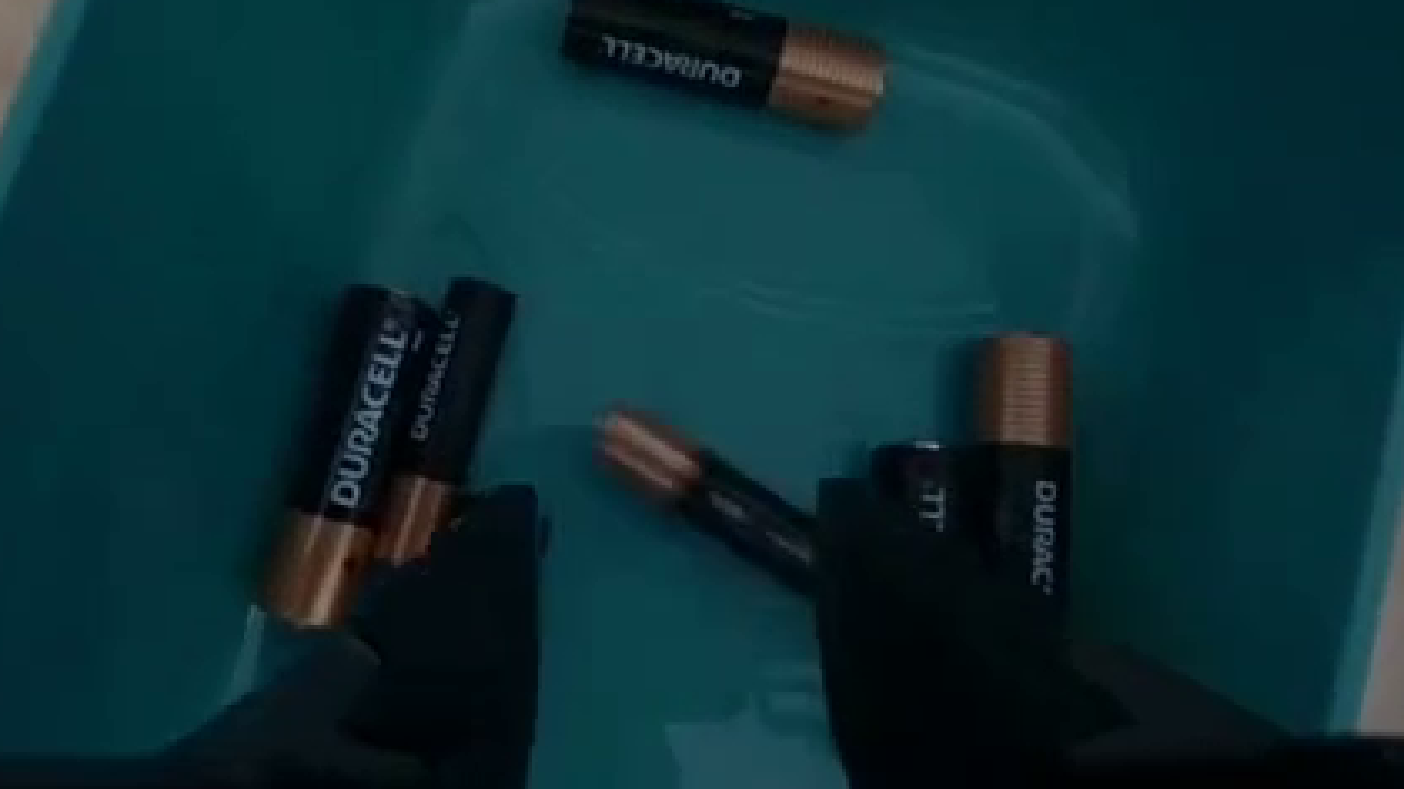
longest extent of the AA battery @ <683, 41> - 5 cm
